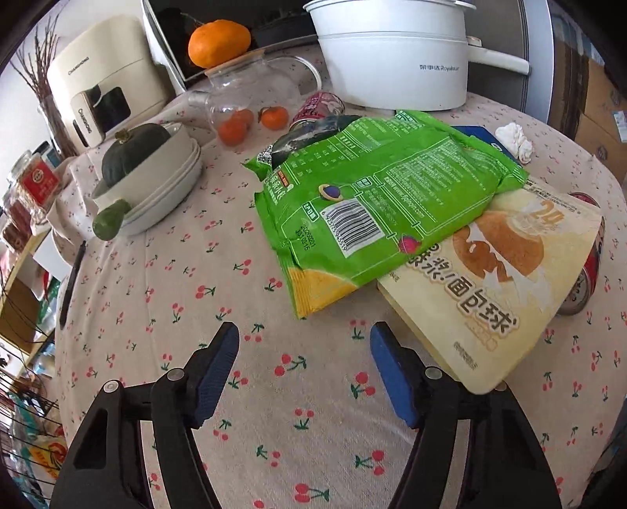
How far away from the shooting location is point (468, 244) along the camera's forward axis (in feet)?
0.34

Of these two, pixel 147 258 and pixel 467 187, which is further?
pixel 147 258

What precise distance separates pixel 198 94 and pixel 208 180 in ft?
0.56

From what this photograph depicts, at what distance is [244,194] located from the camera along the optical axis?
0.740 feet

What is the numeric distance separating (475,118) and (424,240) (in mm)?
291

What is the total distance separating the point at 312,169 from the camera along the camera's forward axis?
0.16 meters

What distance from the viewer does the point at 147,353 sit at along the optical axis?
14.3 cm

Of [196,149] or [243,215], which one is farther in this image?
[196,149]

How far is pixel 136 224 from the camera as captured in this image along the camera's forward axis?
0.703 ft

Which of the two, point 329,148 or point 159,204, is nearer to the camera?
point 329,148

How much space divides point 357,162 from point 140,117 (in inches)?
17.39

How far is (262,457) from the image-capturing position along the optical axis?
0.305 ft

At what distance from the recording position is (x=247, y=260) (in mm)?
173

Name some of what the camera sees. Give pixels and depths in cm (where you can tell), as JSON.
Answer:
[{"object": "cream bread bag", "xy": [506, 282], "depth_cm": 7.8}, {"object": "glass jar", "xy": [243, 101]}, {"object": "red can", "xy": [584, 274]}, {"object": "cream appliance", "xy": [106, 86]}, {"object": "green snack bag", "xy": [376, 195], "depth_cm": 13.1}, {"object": "crumpled white tissue", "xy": [515, 139]}]

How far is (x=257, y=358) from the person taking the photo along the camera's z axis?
128 mm

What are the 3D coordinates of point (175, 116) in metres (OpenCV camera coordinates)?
(-0.228, -0.257, 0.314)

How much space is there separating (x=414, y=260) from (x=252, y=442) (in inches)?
4.99

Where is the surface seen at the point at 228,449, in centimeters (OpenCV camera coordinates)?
(-4.3, 10.1, 9.7)
